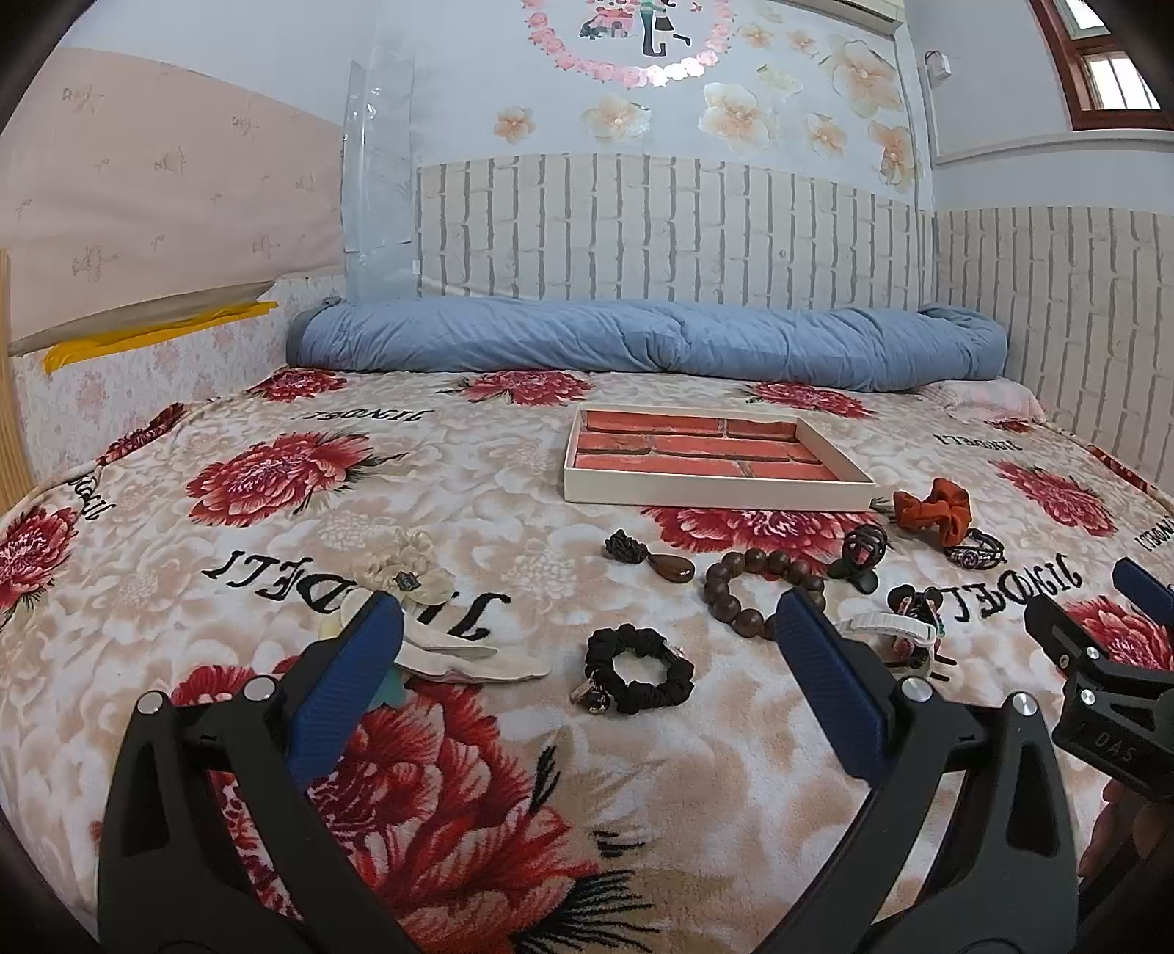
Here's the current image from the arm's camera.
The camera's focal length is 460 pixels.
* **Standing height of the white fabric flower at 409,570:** 2.3 cm
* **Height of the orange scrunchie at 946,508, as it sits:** 4.8 cm
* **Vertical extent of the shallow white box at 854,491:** 2.7 cm
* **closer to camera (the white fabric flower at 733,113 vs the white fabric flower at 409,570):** The white fabric flower at 409,570
